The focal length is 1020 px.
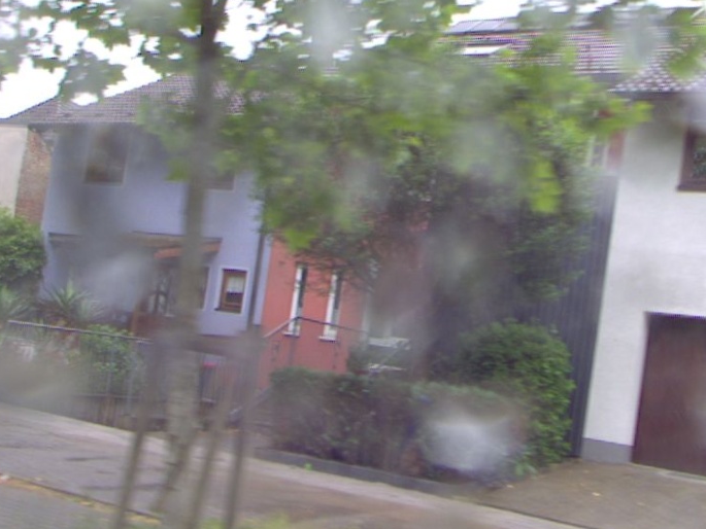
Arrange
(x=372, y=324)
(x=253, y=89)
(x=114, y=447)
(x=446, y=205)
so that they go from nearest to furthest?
(x=253, y=89), (x=114, y=447), (x=446, y=205), (x=372, y=324)

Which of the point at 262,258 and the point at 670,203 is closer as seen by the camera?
the point at 670,203

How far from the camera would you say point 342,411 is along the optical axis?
12417 millimetres

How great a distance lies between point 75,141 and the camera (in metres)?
24.8

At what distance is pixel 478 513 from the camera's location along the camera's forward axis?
35.0 ft

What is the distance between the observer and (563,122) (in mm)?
5618

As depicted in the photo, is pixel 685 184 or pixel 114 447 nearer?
pixel 114 447

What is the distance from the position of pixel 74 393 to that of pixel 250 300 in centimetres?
506

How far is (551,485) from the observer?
12.6 m

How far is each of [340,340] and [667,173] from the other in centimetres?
762

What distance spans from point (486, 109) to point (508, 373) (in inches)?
331

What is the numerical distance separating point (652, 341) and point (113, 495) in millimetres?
8777

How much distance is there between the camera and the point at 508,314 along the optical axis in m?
13.8

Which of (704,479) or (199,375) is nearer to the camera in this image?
(199,375)

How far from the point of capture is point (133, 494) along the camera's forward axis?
8.80 metres

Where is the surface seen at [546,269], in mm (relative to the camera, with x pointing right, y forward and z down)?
(2496, 13143, 64)

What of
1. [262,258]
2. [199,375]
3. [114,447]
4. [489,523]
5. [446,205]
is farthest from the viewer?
[262,258]

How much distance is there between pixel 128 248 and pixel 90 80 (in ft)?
45.4

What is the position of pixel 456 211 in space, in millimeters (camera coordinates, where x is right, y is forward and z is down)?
(1330, 13183, -644)

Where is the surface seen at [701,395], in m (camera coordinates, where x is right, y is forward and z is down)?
(4.92, 14.23, 1.78)

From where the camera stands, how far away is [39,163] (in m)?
27.2

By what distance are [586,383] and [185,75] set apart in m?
9.97

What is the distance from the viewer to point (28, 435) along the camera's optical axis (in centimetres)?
1186
